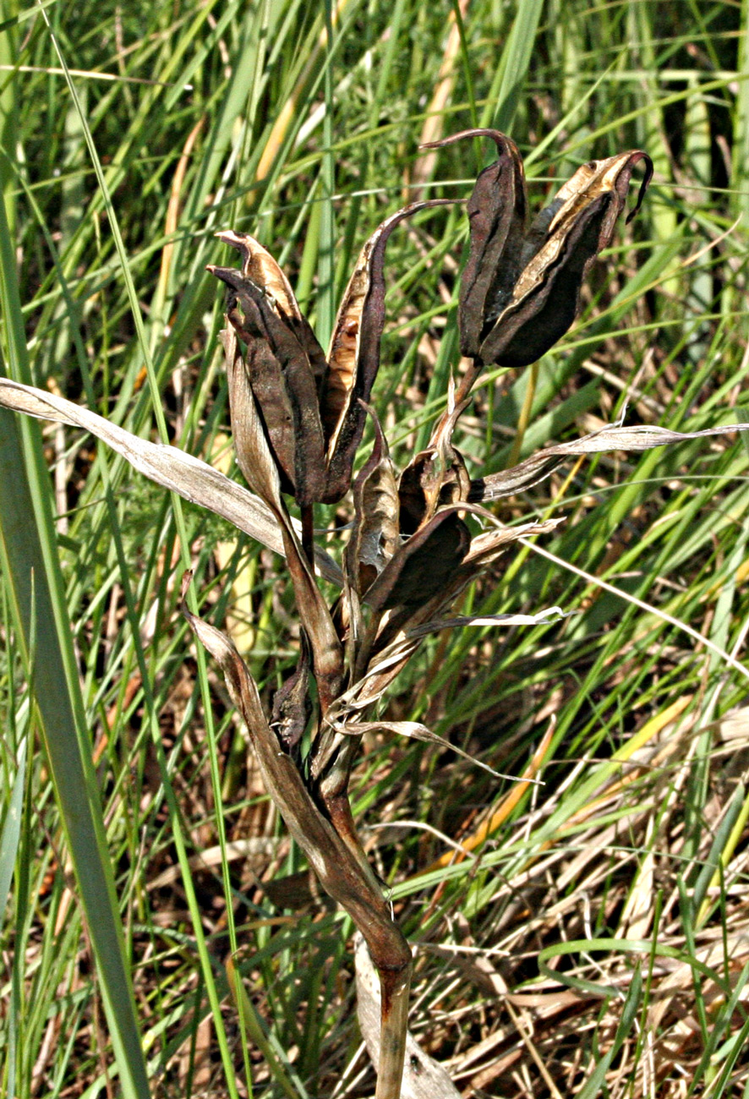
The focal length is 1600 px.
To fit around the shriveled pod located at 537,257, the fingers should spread 4 cm.
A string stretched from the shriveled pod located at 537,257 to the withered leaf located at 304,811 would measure 13 cm.
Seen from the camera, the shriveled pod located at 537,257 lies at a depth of 35 cm.
